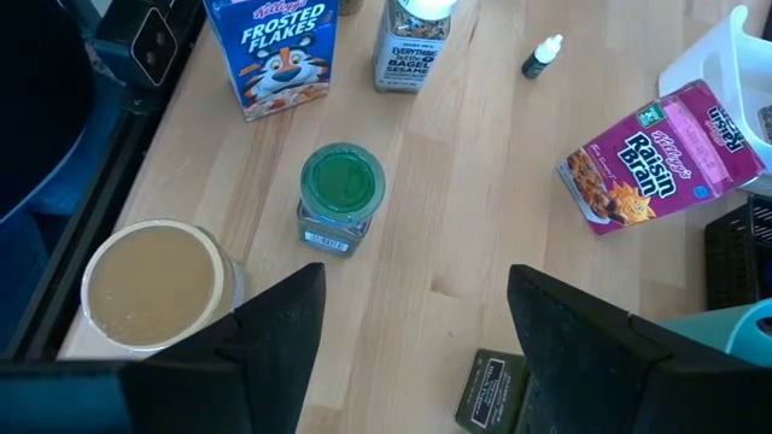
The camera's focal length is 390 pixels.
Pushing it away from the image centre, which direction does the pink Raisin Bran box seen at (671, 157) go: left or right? Right.
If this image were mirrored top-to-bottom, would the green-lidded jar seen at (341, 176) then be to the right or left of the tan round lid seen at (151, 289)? Right.
